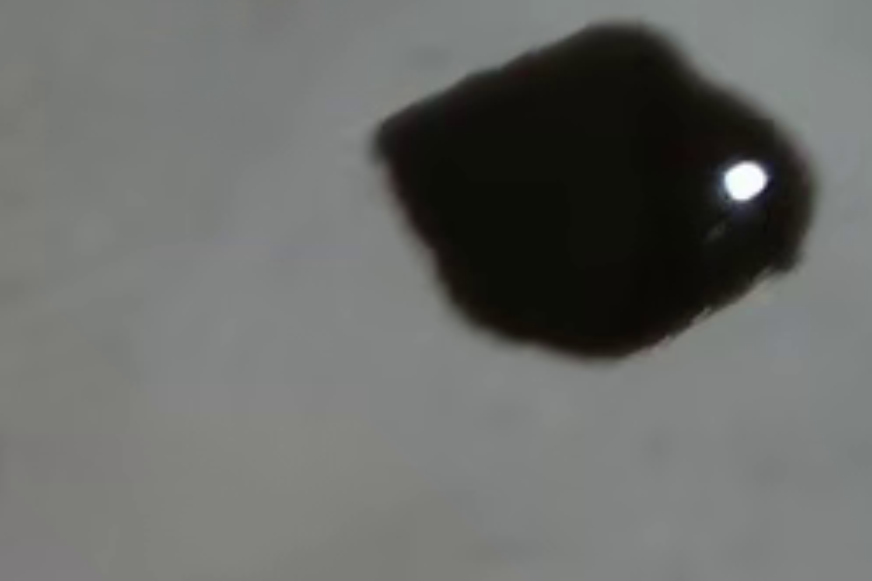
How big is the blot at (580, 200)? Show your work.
Real size ≈ 5.5 cm
Edge pixels: (434, 274), (760, 111)
Apparent size = √((760 − 434)² + (274 − 111)²) = 364 px
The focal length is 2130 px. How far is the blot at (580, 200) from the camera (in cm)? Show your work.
Distance from the camera = focal length × real size ÷ apparent size = 2130 × 5.5 ÷ 364 = 32.2 cm
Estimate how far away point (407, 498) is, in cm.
31.2
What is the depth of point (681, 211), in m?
0.321
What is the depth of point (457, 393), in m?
0.317
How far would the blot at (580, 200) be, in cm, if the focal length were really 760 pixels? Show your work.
Distance from the camera = focal length × real size ÷ apparent size = 760 × 5.5 ÷ 364 = 11.5 cm
